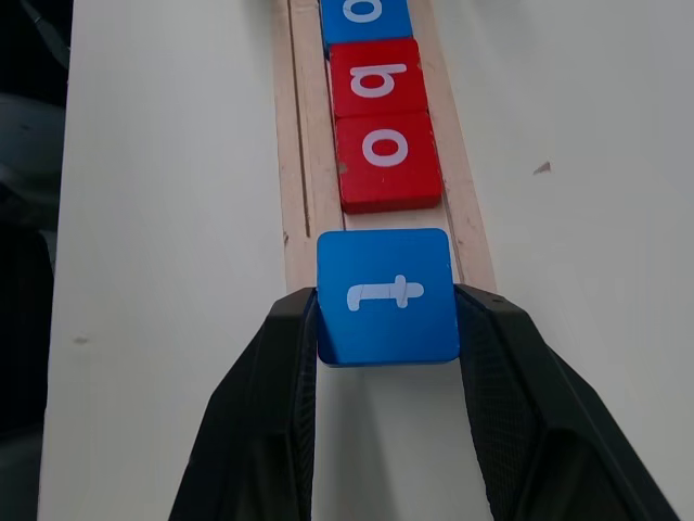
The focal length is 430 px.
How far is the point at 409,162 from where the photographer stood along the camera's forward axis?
12.5 centimetres

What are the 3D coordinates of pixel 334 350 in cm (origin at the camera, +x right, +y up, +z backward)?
(-0.1, -1.9, -9.2)

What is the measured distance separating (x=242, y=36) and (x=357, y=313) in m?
0.120

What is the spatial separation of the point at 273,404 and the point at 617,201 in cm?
12.5

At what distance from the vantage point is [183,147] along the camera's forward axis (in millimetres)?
143

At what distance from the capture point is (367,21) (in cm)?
14.2

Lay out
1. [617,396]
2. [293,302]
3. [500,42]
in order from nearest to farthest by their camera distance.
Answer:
[293,302] → [617,396] → [500,42]

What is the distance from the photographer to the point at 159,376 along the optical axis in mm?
121

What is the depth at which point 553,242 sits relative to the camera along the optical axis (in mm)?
128

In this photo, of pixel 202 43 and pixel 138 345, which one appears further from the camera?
pixel 202 43

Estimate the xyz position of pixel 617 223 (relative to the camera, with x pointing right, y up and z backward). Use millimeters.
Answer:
(85, 12, -129)

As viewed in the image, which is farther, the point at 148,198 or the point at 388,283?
the point at 148,198

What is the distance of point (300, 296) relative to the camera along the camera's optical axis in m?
0.094

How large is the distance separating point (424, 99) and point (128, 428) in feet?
0.423

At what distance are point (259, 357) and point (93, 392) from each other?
7.9cm

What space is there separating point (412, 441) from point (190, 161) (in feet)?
0.361

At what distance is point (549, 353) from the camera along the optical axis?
0.223 feet

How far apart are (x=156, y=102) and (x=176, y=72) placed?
0.55 inches

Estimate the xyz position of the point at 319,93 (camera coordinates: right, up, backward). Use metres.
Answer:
(-0.007, 0.055, -0.140)

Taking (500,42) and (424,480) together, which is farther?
(500,42)

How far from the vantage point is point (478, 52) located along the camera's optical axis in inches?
5.91

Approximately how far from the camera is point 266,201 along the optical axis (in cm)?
13.5

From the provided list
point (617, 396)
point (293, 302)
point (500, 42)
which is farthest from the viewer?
point (500, 42)
